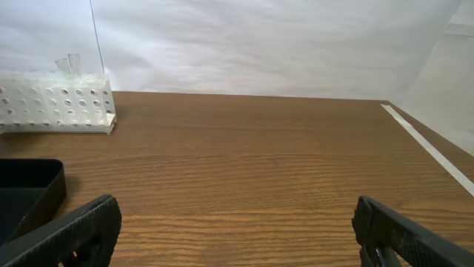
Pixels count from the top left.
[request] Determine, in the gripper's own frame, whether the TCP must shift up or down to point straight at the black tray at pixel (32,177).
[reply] In the gripper's own frame, the vertical direction toward the black tray at pixel (32,177) is down.
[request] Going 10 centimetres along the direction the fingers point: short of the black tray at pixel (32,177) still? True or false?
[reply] true
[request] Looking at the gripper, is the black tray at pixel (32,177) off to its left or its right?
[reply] The lateral correction needed for the black tray at pixel (32,177) is to the left.
